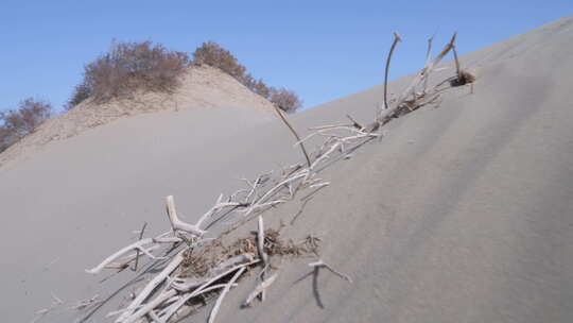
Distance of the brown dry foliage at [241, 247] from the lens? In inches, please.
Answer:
I'd say 80.0 in.
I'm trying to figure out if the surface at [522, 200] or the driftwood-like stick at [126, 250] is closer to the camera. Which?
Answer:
That would be the surface at [522, 200].
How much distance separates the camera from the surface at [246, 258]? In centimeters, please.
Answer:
Roughly 194.2 cm from the viewpoint.
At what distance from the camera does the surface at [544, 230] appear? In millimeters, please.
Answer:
It's about 1518 mm away.
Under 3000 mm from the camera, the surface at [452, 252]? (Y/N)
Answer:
Y
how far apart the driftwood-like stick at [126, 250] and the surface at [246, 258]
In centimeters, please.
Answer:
It comes to 59.1 cm.
